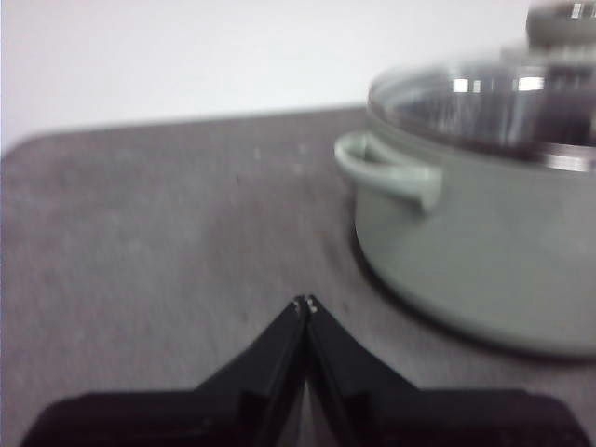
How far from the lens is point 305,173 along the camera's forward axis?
0.519 meters

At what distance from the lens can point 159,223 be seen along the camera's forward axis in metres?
0.431

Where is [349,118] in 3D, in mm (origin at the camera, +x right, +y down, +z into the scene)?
(74, -174, 699)

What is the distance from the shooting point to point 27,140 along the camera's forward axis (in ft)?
2.254

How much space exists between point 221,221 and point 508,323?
283 mm

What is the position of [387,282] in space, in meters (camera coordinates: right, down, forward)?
(0.059, 0.041, 0.299)

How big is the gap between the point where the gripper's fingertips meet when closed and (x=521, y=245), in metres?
0.134

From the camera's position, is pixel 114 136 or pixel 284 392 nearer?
pixel 284 392

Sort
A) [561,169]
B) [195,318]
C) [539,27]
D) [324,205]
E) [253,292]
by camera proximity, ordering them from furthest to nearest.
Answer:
[324,205]
[253,292]
[195,318]
[539,27]
[561,169]

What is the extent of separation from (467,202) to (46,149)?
0.642 meters

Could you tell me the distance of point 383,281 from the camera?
337mm

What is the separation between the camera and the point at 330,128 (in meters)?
0.661

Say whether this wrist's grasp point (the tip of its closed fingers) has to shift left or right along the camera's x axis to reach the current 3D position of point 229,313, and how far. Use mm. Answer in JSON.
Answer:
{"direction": "left", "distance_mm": 56}

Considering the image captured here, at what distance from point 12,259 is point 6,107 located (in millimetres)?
433

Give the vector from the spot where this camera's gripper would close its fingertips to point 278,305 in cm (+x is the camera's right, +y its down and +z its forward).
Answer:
(-2.0, 3.5, 18.6)

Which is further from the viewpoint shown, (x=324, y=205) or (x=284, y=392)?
(x=324, y=205)

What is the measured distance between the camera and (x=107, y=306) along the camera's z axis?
0.325 meters

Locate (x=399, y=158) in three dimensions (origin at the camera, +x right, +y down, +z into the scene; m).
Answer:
(0.054, -0.037, 0.242)

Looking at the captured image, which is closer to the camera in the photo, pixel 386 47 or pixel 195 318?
pixel 195 318

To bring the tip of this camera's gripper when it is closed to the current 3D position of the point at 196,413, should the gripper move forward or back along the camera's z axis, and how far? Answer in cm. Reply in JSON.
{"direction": "back", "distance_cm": 7.9}

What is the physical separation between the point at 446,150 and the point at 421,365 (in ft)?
0.441

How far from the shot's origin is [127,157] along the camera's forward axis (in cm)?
59.4

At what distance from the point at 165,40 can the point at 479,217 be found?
2.077 feet

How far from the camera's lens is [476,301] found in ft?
0.792

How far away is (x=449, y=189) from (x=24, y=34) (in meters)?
0.705

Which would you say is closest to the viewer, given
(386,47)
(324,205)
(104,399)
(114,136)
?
(104,399)

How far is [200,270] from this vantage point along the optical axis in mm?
361
